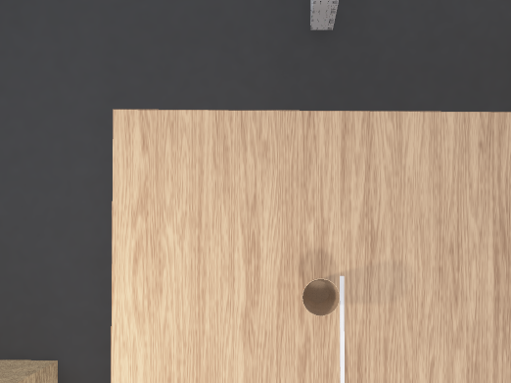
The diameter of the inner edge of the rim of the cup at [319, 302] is 7.7 cm.
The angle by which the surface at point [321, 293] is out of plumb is 90°.
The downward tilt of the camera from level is 84°.
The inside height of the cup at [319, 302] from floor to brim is 10.2 cm.
